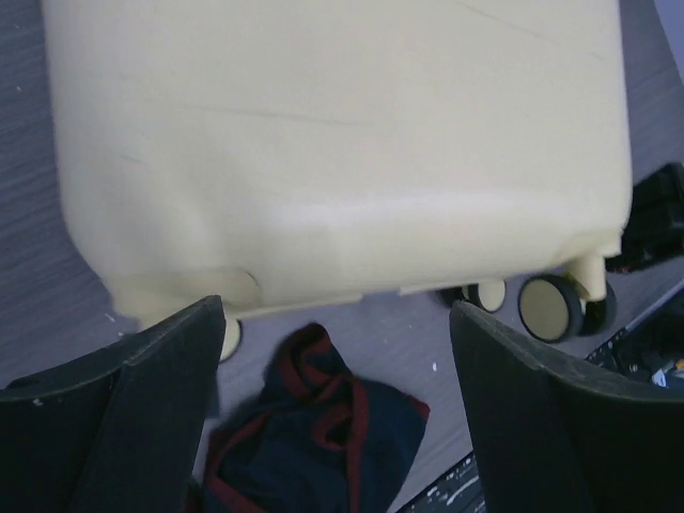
Would you say point 666,239 sits under 20 cm away from the camera?
1: Yes
2: No

2: No

Using depth, how far is point 239,397 from point 121,56?
1: 32.7 cm
2: 49.5 cm

1: 32.7 cm

Depth reading at point 364,323?
1: 45.9 cm
2: 241.3 cm
3: 138.8 cm
4: 79.9 cm

1: 45.9 cm

Estimate the true distance between point 235,222 and point 244,370.
1: 26.8 cm
2: 45.0 cm

1: 26.8 cm

I want to know how far point 235,222 is from the camera.
1: 18.5 cm
2: 28.6 cm

1: 18.5 cm

Work out how far point 364,323 is from point 236,422.
1: 9.2 cm
2: 16.5 cm

2: 16.5 cm

Is point 236,422 at a shallower depth than point 121,56?
1: Yes
2: No

2: No

